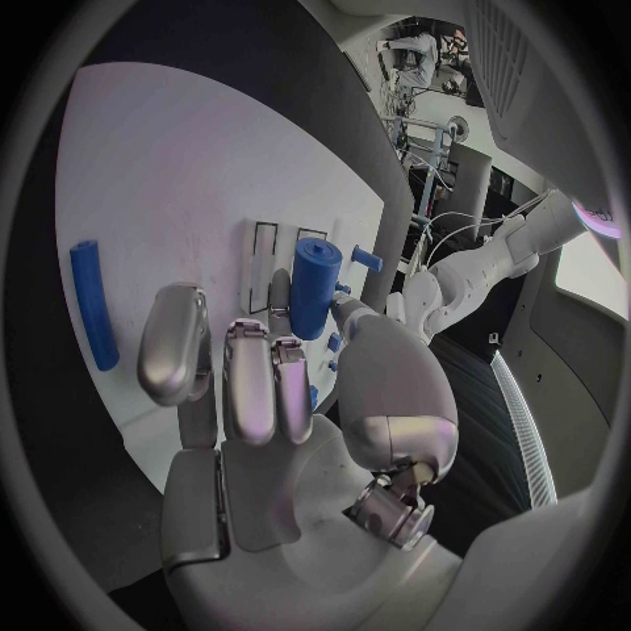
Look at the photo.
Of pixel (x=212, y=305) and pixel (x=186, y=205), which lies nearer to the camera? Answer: pixel (x=186, y=205)
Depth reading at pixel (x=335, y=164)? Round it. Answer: 16cm
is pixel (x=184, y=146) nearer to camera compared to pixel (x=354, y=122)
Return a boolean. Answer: true
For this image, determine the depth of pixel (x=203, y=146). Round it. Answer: 7cm
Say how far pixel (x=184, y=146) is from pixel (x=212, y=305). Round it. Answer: 8cm
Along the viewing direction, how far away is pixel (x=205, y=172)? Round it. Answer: 8cm
